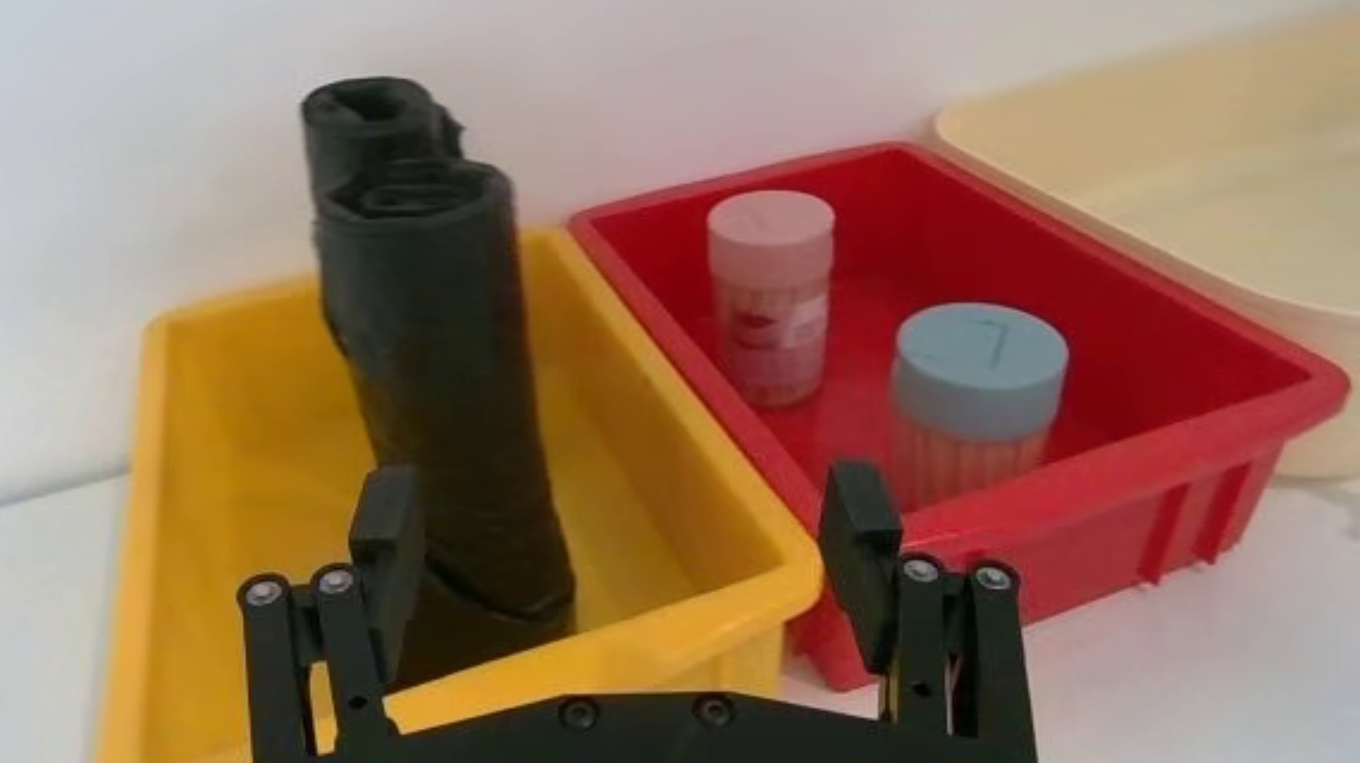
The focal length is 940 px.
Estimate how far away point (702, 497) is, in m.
0.295
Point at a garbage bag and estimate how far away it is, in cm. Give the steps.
Location: (442, 389)
Edge pixels: (354, 386), (531, 358)
Size in the image = √((531 - 354)² + (386 - 358)²) = 179 px
Real size ≈ 4.7 cm
Depth = focal length · real size / size in the image = 940 · 4.7 / 179 = 24.7 cm
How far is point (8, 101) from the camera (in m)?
0.325
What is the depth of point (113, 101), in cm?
33.8
